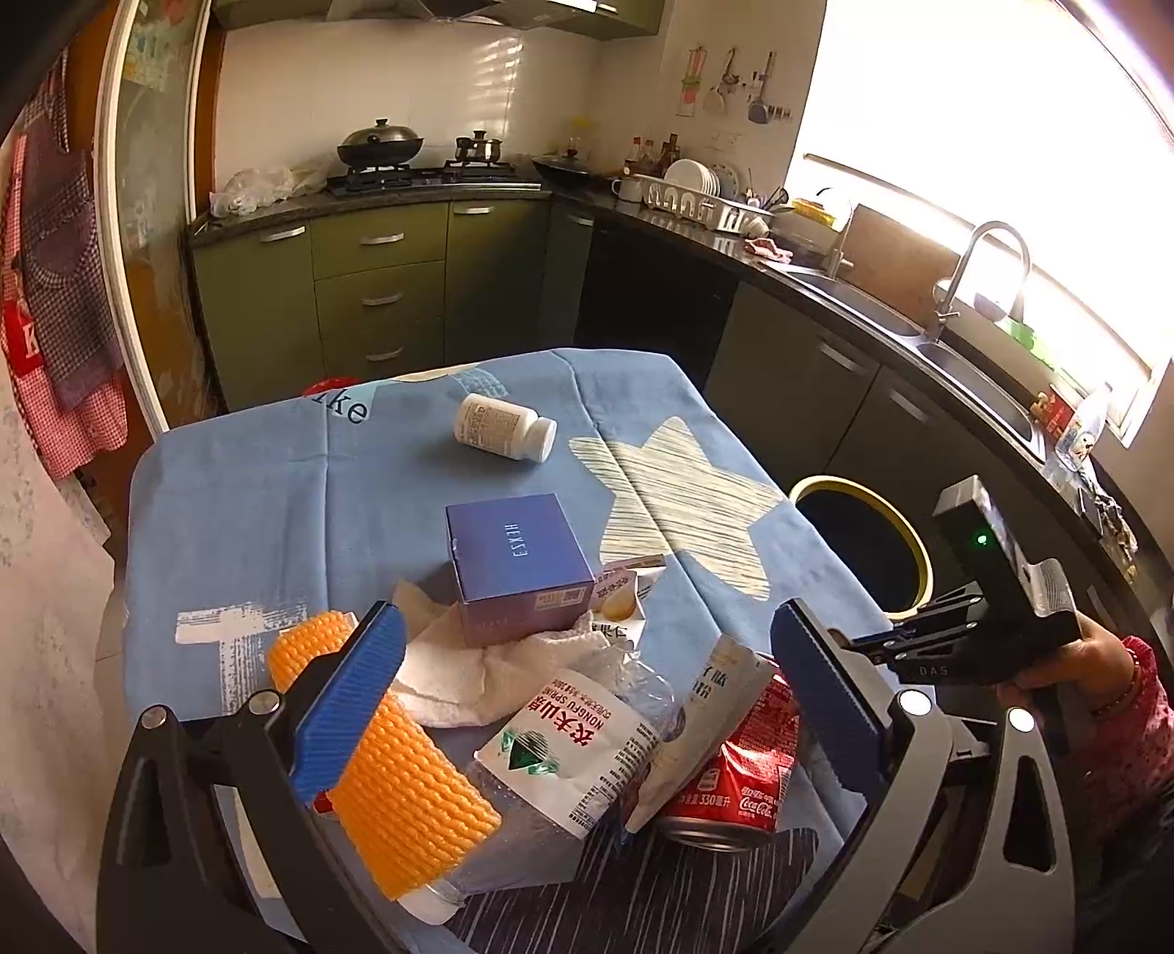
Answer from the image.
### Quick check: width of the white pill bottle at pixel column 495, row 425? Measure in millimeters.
about 45 mm

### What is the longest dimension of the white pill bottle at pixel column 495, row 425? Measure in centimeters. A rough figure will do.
about 9 cm

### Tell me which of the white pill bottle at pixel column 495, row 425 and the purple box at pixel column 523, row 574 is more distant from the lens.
the white pill bottle

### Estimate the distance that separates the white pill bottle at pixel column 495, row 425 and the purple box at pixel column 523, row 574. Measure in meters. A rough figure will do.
about 0.17 m

